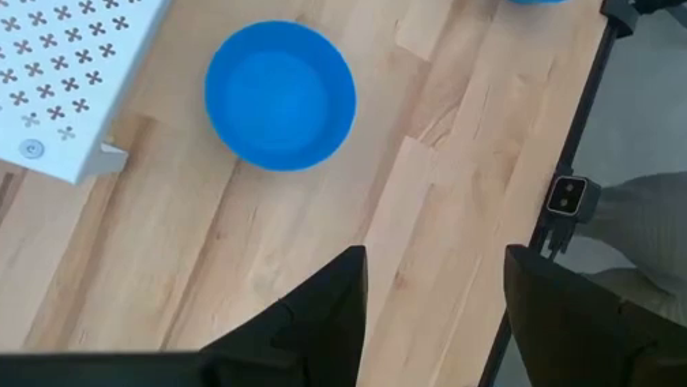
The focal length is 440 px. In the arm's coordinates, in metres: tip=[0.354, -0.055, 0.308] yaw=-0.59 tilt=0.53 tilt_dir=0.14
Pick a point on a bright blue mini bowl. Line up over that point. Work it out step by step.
Bright blue mini bowl: at (278, 85)
Spot straight below the gripper: (272, 212)
Offset right in the picture: about 0.005 m
Offset up in the picture: about 0.114 m
Picture right, in the arm's axes = (cos(yaw), sin(yaw)) = (cos(-0.59), sin(-0.59)) = (0.831, -0.556)
Picture up, in the arm's axes = (-sin(yaw), cos(yaw)) = (0.556, 0.831)
Move = offset right * picture right + offset up * picture up = 0.005 * (0.831, -0.556) + 0.114 * (0.556, 0.831) = (0.068, 0.092) m
New position = tip + move = (0.354, -0.055) + (0.068, 0.092) = (0.422, 0.037) m
Length of the move = sqrt(0.068^2 + 0.092^2) = 0.114 m
Lined up to begin with (within 0.02 m)? 0.114 >= 0.02, so no
